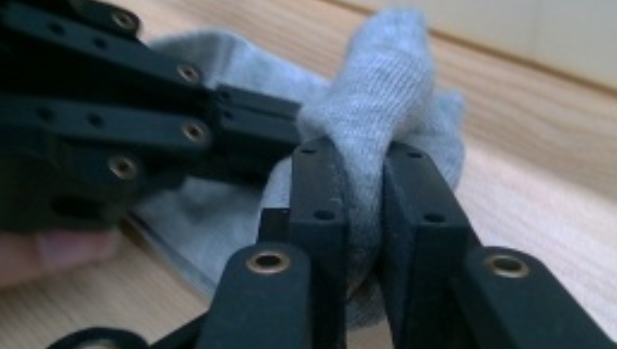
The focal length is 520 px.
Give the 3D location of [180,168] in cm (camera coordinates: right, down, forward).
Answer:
(-2.9, -0.1, 11.8)

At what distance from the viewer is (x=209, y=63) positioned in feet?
0.638

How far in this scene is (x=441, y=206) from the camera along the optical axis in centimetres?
7.7

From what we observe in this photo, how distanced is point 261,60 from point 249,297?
145mm

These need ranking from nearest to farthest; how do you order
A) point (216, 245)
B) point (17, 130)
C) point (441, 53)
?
point (17, 130) < point (216, 245) < point (441, 53)

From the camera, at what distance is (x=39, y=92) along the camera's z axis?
0.113m

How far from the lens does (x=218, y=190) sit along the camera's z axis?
0.165 metres

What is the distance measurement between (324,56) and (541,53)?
8.2cm

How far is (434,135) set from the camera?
11.8cm

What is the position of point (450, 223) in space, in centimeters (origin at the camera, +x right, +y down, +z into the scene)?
(2.0, 0.7, 7.3)

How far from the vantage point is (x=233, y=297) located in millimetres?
63

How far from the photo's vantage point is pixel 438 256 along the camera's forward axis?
0.074 metres

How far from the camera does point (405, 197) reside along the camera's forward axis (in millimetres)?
81

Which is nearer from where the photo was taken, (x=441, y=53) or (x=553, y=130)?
(x=553, y=130)

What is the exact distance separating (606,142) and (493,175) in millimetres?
37

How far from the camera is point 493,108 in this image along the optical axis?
17.7 cm

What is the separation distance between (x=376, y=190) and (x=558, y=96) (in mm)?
113

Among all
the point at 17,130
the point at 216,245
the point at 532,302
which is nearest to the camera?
the point at 532,302

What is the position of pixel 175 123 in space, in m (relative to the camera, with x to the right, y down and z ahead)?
(-0.029, -0.011, 0.114)

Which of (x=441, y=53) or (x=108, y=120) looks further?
(x=441, y=53)

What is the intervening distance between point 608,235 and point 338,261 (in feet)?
0.335

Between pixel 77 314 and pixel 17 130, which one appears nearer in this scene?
pixel 17 130
